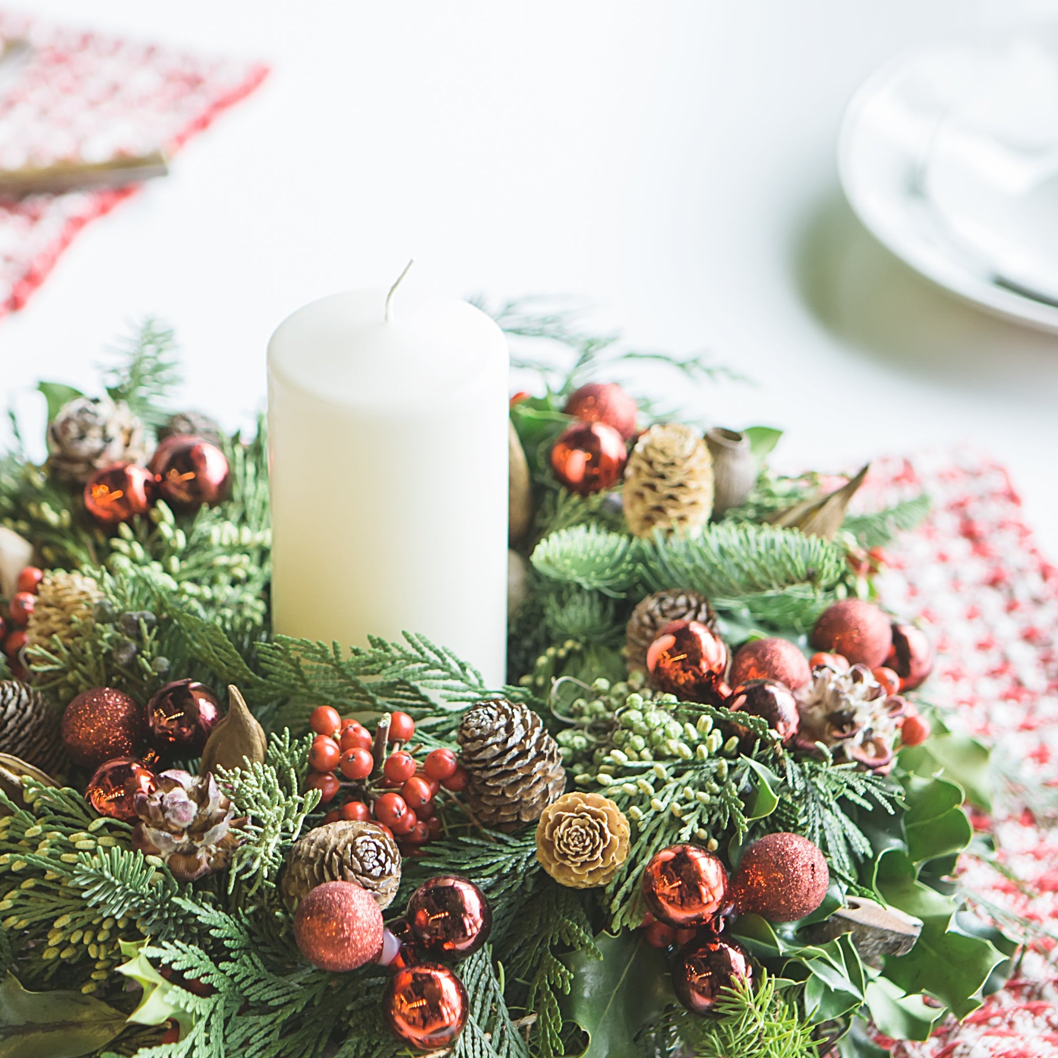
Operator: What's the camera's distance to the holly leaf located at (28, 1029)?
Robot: 724 mm
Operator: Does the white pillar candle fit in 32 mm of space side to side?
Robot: No
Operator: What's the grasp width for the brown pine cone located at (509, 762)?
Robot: 26 mm
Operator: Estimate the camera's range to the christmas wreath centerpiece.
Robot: 739 mm
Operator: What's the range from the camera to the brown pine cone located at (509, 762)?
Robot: 741 mm
